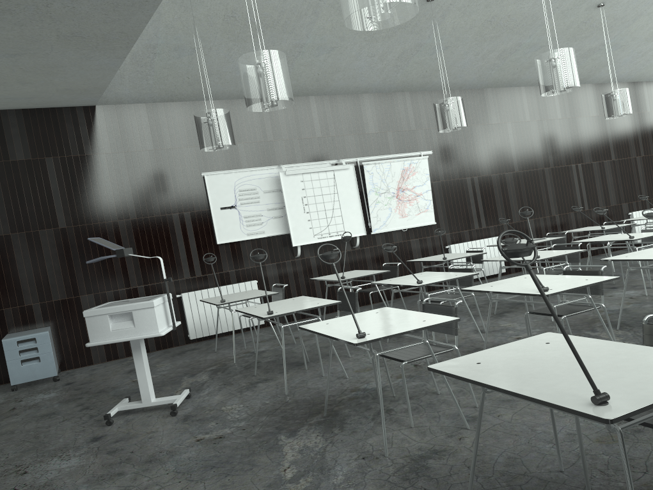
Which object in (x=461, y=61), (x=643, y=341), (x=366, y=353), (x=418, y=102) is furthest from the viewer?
(x=418, y=102)

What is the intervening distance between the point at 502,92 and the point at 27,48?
8.29m

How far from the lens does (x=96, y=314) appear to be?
4.39 metres

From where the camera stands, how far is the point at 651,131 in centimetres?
1153

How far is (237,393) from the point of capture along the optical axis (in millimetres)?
4849

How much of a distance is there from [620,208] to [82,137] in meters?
9.64

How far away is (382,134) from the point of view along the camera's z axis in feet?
29.4

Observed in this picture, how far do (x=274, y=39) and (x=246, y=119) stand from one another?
1.43 m

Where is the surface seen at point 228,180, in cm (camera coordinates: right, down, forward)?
(-137, -89, 787)

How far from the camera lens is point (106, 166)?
23.9 ft

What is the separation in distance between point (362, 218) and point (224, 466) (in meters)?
5.52

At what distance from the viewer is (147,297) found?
15.6 feet

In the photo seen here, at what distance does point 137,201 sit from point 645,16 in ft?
26.9

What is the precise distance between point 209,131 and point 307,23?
7.20ft

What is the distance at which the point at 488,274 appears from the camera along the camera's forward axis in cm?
957

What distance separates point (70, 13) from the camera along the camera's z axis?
2852 mm

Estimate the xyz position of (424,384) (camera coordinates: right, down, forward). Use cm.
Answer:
(75, 106, 432)

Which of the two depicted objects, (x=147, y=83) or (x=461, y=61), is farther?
(x=461, y=61)

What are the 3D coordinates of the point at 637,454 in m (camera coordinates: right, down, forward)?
(1.50, 1.01, 2.74)

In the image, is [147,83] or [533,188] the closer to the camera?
[147,83]

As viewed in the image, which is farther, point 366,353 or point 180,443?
point 366,353

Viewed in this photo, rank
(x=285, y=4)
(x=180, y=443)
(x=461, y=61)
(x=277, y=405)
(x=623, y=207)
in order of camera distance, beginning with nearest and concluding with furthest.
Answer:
(x=180, y=443), (x=277, y=405), (x=285, y=4), (x=461, y=61), (x=623, y=207)

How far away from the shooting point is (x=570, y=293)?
4.14 m
